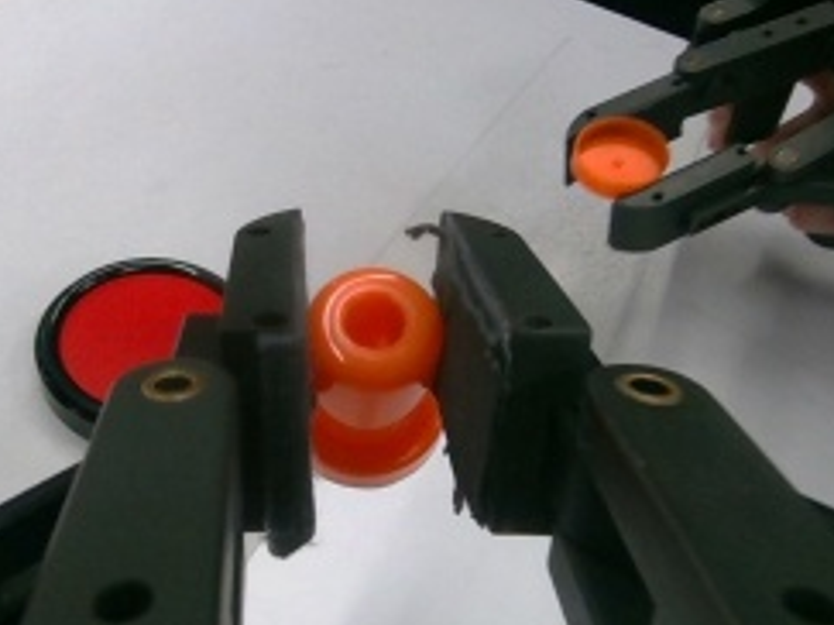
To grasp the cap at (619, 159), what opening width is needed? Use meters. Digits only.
0.027
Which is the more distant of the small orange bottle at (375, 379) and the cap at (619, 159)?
cap
